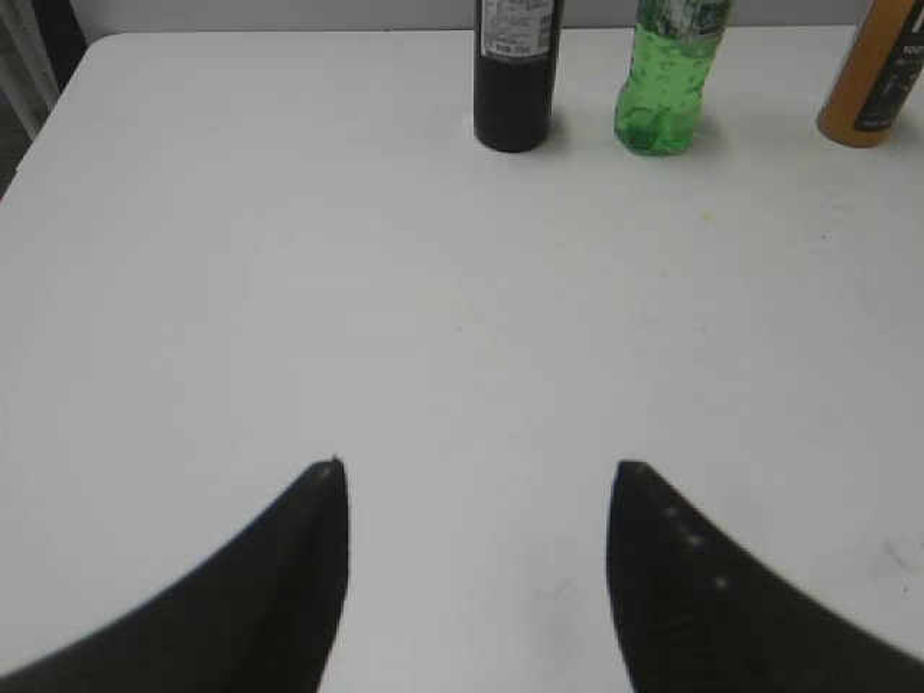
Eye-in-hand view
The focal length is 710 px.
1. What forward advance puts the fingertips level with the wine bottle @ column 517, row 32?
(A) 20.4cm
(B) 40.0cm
(B) 40.0cm
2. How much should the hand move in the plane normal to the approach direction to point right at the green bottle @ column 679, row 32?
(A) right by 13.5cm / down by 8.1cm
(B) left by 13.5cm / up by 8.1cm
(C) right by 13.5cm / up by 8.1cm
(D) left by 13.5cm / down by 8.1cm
(C) right by 13.5cm / up by 8.1cm
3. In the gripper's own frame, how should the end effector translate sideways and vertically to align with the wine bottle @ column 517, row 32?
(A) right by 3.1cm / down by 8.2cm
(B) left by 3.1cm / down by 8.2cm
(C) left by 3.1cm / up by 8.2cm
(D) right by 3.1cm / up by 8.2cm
(D) right by 3.1cm / up by 8.2cm
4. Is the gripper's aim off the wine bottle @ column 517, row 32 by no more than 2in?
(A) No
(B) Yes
(A) No
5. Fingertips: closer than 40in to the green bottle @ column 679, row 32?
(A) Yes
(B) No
(A) Yes
